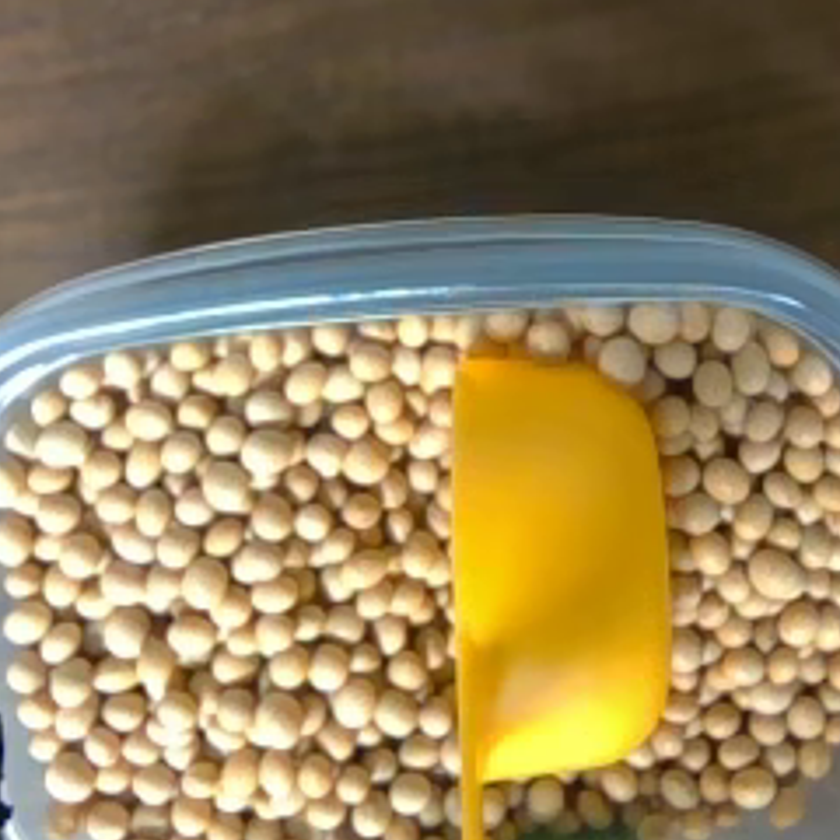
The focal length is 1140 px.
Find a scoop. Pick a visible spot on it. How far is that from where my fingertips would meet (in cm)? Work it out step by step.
Where the fingertips would meet: pixel (518, 712), depth ≈ 9.5 cm
Scoop: pixel (558, 491), depth ≈ 16.6 cm
Forward = object depth − fingertip depth = 16.6 − 9.5 = 7.1 cm
Right of the fingertips ≈ 0.6 cm
Down from the fingertips ≈ -0.6 cm
Total distance = √(forward² + right² + down²) = √(7.1² + 0.6² + (-0.6)²) = 7.2 cm
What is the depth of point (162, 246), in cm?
23.1
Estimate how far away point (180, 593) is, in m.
0.18
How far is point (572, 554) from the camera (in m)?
0.17
